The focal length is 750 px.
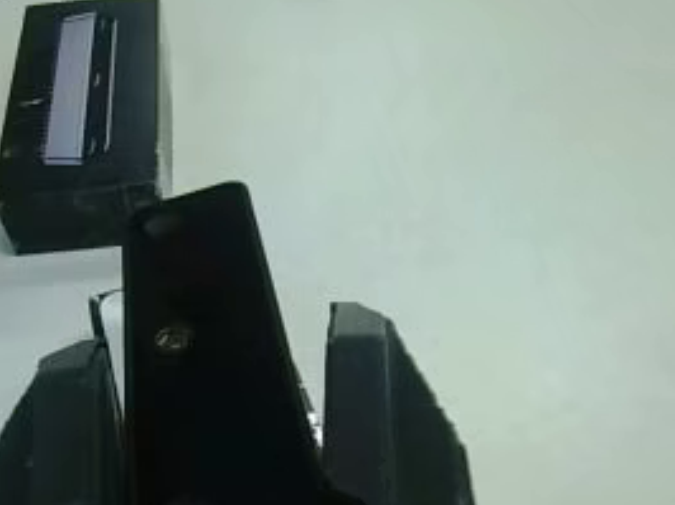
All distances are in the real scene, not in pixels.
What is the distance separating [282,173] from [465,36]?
10.5 centimetres

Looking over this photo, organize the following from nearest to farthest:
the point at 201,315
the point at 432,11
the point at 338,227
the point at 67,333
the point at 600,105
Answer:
1. the point at 201,315
2. the point at 67,333
3. the point at 338,227
4. the point at 600,105
5. the point at 432,11

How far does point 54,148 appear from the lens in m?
0.25

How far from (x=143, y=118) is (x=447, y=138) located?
0.11m

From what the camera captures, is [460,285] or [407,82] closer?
[460,285]

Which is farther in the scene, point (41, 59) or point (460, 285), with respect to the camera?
point (41, 59)

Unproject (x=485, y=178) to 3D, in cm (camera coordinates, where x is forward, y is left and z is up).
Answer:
(27.5, -5.0, 2.4)

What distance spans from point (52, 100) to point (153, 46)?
0.144 ft

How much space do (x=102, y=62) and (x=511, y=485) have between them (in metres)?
0.20

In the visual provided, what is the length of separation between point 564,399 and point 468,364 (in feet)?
0.09

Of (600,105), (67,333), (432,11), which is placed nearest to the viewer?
(67,333)

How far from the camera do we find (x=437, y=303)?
23.8cm

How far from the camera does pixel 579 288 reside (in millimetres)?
242

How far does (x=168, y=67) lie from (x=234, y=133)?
0.05 meters

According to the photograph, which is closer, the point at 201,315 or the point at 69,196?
the point at 201,315

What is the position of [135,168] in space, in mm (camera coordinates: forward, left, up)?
(240, 64, 27)

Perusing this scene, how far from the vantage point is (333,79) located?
314 mm

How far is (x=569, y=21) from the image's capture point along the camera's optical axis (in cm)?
33.8

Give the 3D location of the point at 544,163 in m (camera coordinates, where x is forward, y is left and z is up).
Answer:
(0.280, -0.070, 0.029)

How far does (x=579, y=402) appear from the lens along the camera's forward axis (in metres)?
0.21

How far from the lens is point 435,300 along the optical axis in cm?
23.8

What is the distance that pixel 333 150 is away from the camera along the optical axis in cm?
28.6

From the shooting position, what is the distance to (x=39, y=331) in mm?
227
